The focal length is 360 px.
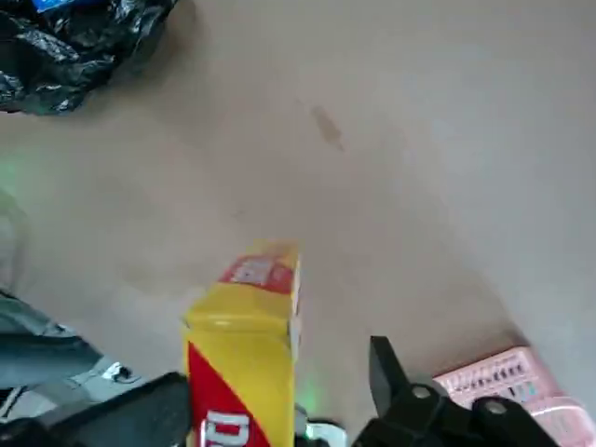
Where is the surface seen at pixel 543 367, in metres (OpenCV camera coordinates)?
(0.499, 0.284, 0.733)

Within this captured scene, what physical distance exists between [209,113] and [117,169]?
182mm

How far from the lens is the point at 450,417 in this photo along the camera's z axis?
0.315 ft

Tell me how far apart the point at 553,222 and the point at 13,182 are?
2.933ft

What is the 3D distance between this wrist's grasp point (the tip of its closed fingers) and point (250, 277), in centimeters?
3.6

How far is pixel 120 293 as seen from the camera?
71.4cm

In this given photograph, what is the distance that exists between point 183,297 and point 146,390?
2.092 ft

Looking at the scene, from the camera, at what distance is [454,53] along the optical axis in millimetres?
463

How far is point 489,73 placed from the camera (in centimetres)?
47.5

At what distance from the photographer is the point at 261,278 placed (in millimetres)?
175

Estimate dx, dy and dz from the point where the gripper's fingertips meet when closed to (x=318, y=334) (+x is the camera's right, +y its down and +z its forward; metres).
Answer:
(0.047, 0.175, 0.611)

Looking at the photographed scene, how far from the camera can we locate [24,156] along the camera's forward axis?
556 mm

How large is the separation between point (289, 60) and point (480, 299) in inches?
22.15

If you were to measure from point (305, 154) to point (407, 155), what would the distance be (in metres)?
0.152

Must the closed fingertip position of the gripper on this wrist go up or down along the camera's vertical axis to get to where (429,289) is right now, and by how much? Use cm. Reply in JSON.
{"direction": "down", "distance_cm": 6.5}

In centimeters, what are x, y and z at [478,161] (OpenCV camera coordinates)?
(27.0, -10.2, 54.4)

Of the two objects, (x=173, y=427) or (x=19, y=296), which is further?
(x=19, y=296)

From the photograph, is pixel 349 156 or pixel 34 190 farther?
pixel 34 190

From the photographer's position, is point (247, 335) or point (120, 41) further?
point (120, 41)

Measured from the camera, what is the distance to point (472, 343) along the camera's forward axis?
77.0 centimetres

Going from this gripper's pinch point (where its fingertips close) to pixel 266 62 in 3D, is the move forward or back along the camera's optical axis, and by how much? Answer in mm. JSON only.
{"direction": "forward", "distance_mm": 318}

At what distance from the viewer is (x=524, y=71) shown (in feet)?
1.550

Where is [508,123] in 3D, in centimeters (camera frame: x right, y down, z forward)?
(29.8, -15.0, 51.1)

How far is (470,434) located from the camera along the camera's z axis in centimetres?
9.2

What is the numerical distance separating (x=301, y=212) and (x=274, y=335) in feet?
1.566

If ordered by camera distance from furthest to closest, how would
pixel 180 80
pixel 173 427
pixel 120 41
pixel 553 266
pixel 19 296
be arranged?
pixel 19 296, pixel 553 266, pixel 180 80, pixel 120 41, pixel 173 427

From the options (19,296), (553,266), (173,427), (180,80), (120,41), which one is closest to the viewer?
(173,427)
